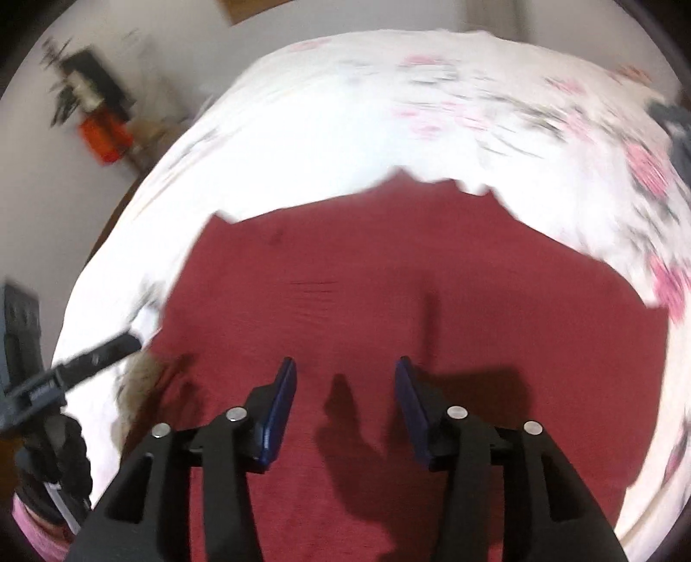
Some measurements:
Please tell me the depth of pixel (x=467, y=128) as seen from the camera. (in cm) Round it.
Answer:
Approximately 31 cm
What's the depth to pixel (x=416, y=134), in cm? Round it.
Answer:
Approximately 33 cm
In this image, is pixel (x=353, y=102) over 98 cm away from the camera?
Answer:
No
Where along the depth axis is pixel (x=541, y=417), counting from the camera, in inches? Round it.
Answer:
Approximately 6 in
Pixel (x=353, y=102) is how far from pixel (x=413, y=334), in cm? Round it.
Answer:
Approximately 46 cm
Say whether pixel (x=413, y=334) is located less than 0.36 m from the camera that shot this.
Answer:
Yes
